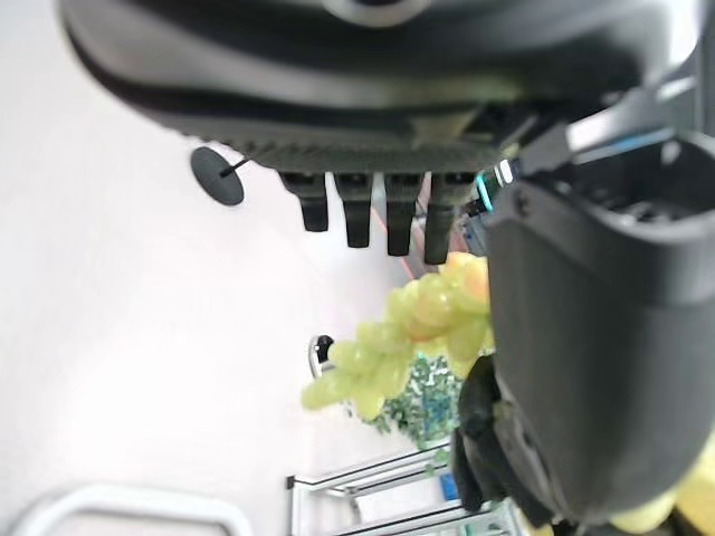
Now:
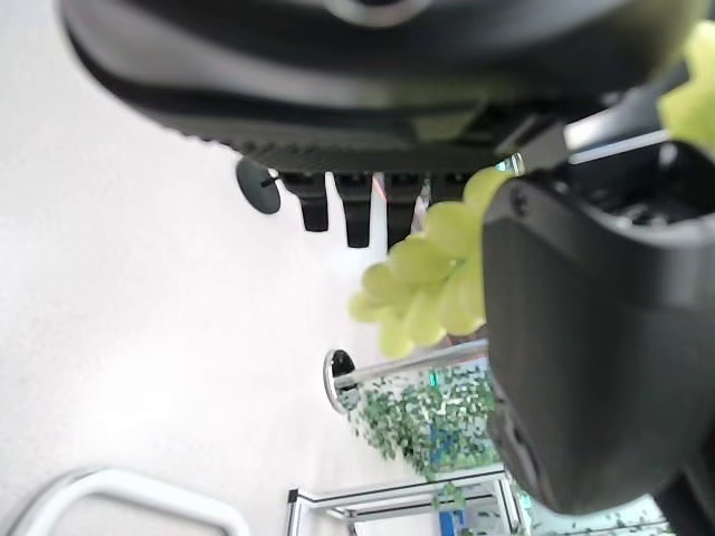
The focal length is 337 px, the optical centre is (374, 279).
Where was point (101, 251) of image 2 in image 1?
[49, 263]
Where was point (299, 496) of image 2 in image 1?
[297, 481]
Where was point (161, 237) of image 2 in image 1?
[114, 240]
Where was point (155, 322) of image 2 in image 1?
[120, 330]
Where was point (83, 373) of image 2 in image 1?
[48, 392]
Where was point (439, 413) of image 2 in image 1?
[428, 384]
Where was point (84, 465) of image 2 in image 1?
[64, 483]
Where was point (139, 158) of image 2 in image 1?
[77, 158]
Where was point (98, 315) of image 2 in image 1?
[56, 330]
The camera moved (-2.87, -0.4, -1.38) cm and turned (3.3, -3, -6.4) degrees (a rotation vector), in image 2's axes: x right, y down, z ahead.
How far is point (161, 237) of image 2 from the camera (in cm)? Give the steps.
Same point in image 1: (114, 240)
Lens distortion: small
With the camera's turn undone = (114, 240) rotated by (-3.3, 3, 6.4) degrees = (147, 234)
Parallax in x = 147 - 161 = -14 px
Pixels from centre = 147 - 374 = -227 px
Depth = (focal length * move right - pixels from centre * move ahead) / parallax = (337 * (-2.87) - (-227) * (-1.38)) / (-14) = (-967.19 - 313.26) / (-14) = -1280.45 / (-14) = 91.5 cm
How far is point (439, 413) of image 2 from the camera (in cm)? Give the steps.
Same point in image 1: (428, 384)
Lens distortion: small
With the camera's turn undone = (428, 384) rotated by (-3.3, 3, 6.4) degrees = (434, 413)
Parallax in x = 434 - 439 = -5 px, too small to triangulate
Depth: about 163.2 cm
